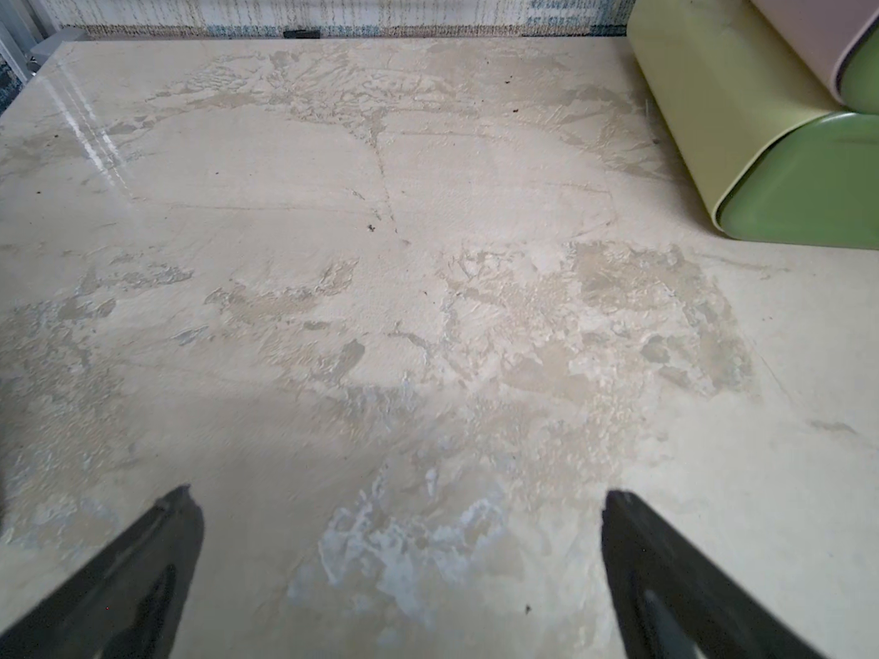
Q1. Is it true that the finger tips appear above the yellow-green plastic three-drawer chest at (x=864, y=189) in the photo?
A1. No.

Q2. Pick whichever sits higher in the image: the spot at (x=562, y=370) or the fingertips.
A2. In the image, the spot at (x=562, y=370) appears higher than the fingertips.

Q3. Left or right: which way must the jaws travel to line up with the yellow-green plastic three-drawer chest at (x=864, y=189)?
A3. I'd say right.

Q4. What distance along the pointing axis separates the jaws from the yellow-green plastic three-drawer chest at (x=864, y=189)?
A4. I'd say 123 millimetres.

